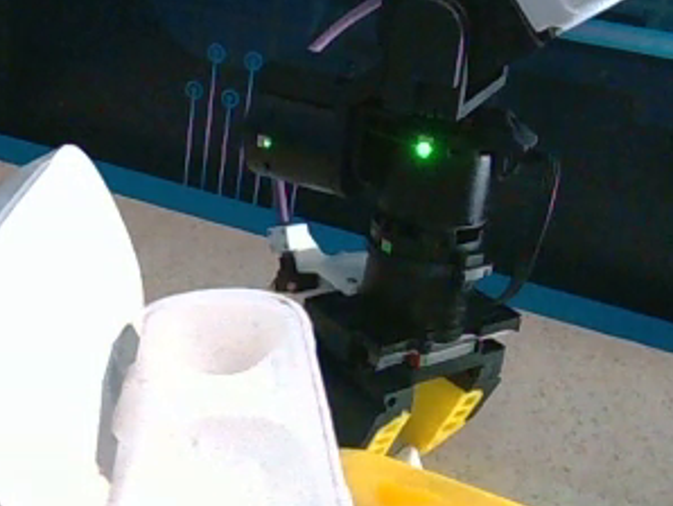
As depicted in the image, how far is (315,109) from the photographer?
0.44m

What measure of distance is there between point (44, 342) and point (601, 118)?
679 millimetres

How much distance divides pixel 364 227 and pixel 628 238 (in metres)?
0.21

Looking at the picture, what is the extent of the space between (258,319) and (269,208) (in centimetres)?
72.4

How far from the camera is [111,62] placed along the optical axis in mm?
811

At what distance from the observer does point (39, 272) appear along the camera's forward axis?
0.07 m

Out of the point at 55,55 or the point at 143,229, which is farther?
the point at 55,55

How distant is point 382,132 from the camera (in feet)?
1.45

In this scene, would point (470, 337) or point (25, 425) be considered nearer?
point (25, 425)

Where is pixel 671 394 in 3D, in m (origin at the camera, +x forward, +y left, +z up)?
(0.641, -0.224, -0.094)

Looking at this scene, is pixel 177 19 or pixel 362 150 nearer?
pixel 362 150

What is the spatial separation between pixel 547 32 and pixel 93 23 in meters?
0.54

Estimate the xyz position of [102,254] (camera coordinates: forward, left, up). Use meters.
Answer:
(0.090, 0.024, 0.000)

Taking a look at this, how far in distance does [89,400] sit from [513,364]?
0.59m

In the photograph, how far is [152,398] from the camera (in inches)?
3.26

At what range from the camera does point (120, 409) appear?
0.08 meters

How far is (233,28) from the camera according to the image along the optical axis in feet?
2.49

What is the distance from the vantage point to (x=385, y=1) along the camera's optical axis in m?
0.40

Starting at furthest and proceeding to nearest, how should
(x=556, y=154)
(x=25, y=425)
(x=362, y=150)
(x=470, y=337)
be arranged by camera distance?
(x=556, y=154)
(x=470, y=337)
(x=362, y=150)
(x=25, y=425)

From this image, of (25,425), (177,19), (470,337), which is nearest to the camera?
(25,425)

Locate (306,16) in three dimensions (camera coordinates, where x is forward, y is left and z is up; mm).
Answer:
(736, 26, 200)

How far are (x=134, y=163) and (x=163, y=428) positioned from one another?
801mm

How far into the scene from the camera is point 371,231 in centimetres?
45.9
